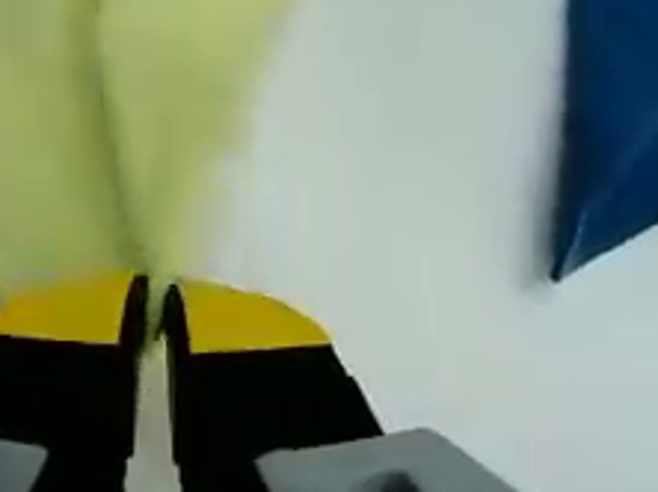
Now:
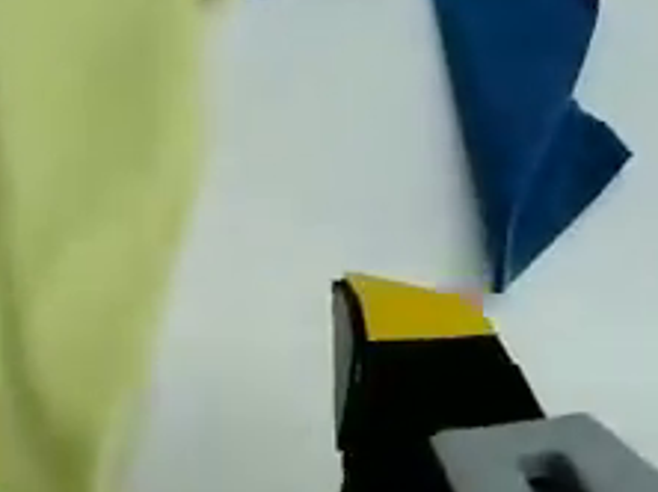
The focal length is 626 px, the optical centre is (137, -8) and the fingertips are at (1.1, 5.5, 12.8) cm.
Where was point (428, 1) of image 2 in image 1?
out of view
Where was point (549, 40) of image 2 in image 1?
out of view
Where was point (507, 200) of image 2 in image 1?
[587, 188]
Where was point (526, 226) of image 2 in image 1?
[598, 221]
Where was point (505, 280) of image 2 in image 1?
[564, 268]
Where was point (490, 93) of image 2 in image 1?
[598, 73]
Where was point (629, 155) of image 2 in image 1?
out of view
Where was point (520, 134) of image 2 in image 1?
[616, 126]
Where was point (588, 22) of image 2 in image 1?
out of view
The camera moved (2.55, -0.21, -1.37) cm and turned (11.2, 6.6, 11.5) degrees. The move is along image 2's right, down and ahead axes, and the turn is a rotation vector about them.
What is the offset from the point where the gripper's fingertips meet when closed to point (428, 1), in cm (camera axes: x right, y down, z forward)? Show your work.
Same point in image 1: out of view, so can't triangulate
Depth ≈ 24.1 cm
Right of the camera ≈ 12.1 cm
Down from the camera ≈ 0.4 cm
From the fingertips = (right, down, depth) − fingertips = (12.1, 0.4, 24.1) − (1.1, 5.5, 12.8) = (11.0, -5.1, 11.3) cm
Between the fingers? no
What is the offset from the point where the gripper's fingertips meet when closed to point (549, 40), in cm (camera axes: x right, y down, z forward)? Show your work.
Same point in image 1: out of view, so can't triangulate
Depth ≈ 19.5 cm
Right of the camera ≈ 15.2 cm
Down from the camera ≈ 1.7 cm
From the fingertips = (right, down, depth) − fingertips = (15.2, 1.7, 19.5) − (1.1, 5.5, 12.8) = (14.1, -3.8, 6.7) cm
Between the fingers? no
